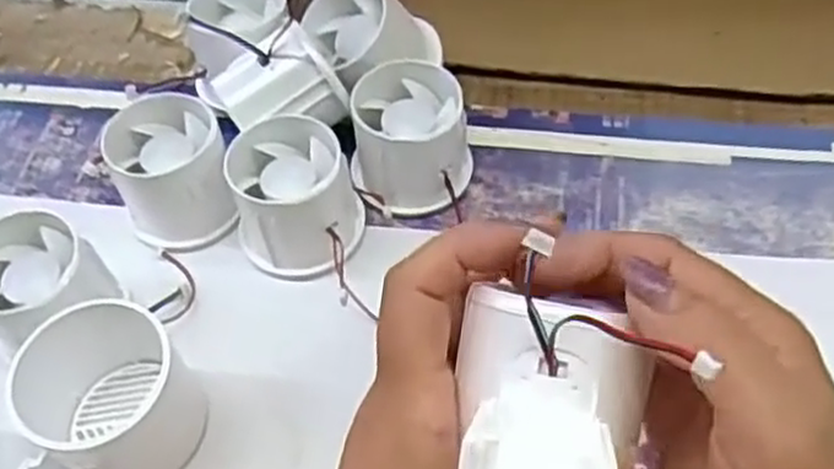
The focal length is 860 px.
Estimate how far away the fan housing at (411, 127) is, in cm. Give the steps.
Opposite edges: (410, 59), (410, 216)
Real span ≈ 7.4 cm
Span in pixels = 216 − 59 = 157 px
Distance from the camera = focal length × real span ÷ span in pixels = 860 × 7.4 ÷ 157 = 40.5 cm
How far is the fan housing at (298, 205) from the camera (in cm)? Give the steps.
Opposite edges: (263, 120), (320, 274)
Real span ≈ 7.4 cm
Span in pixels = √((320 − 263)² + (274 − 120)²) = 164 px
Distance from the camera = focal length × real span ÷ span in pixels = 860 × 7.4 ÷ 164 = 38.8 cm
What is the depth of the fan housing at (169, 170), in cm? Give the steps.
Opposite edges: (144, 95), (200, 246)
Real span ≈ 7.5 cm
Span in pixels = √((200 − 144)² + (246 − 95)²) = 161 px
Distance from the camera = focal length × real span ÷ span in pixels = 860 × 7.5 ÷ 161 = 40.1 cm
